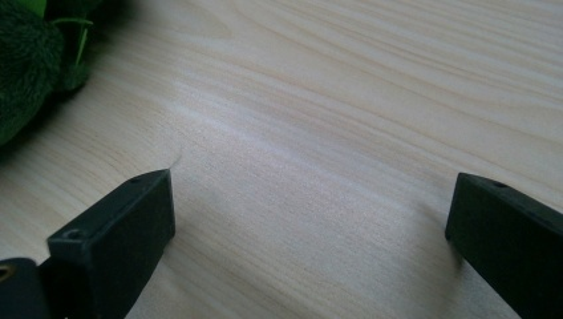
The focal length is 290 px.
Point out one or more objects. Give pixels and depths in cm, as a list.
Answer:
- plush toy (27, 60): 9.9 cm

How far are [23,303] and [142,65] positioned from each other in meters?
0.112

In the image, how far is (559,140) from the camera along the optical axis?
0.112m

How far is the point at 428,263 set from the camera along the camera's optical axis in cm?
9.2

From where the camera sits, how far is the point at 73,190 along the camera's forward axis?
10.4cm

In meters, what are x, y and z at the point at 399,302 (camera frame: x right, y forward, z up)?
(0.036, 0.087, -0.043)

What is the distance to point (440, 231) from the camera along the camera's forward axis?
0.317 feet

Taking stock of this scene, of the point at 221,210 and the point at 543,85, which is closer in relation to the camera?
the point at 221,210

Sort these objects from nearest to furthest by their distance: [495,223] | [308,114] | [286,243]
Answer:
[495,223], [286,243], [308,114]

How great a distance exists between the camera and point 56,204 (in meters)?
0.101

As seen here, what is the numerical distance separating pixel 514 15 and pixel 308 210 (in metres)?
0.150

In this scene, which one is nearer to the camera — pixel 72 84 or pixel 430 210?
pixel 430 210

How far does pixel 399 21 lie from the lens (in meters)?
0.145

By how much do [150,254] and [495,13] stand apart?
189 mm

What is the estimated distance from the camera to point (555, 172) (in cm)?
10.6

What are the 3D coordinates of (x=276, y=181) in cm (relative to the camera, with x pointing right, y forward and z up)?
(-0.2, 10.6, -0.8)

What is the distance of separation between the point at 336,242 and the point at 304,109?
5.5 cm

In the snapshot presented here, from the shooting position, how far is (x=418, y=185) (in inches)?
4.11
